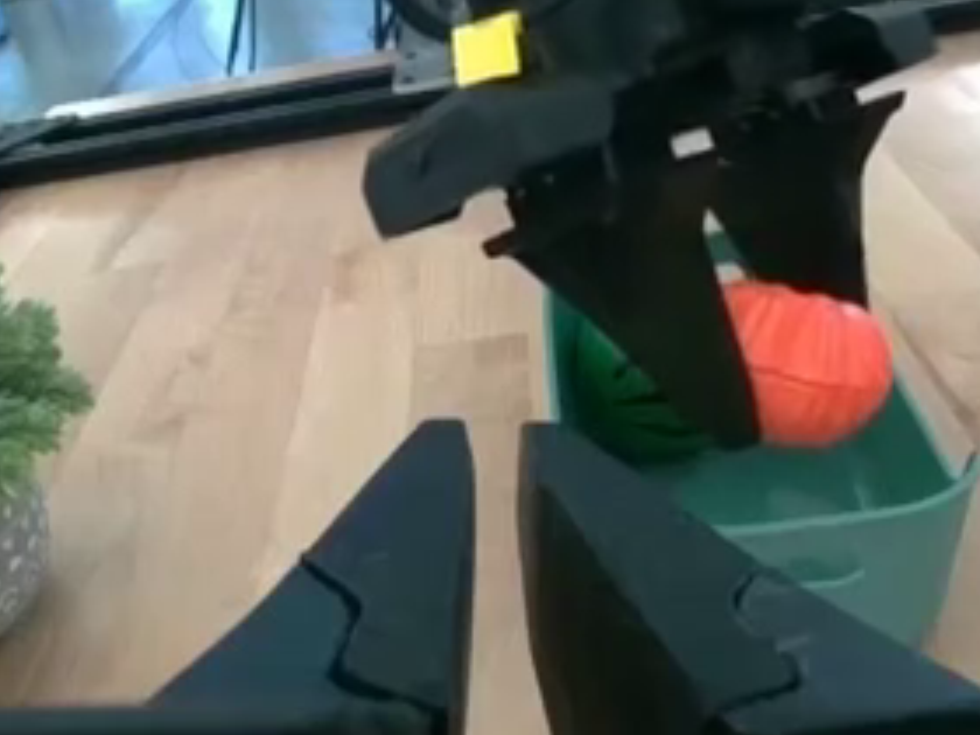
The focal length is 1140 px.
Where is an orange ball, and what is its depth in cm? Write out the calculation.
Position in the image: (813, 341)
Endpoints: (798, 290), (839, 442)
Apparent span = √((839 - 798)² + (442 - 290)²) = 157 px
Physical span ≈ 3.6 cm
Depth = focal length · physical span / apparent span = 1140 · 3.6 / 157 = 26.1 cm
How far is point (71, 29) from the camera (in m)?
4.289
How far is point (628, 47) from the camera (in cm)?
25.0
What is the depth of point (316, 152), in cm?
70.0
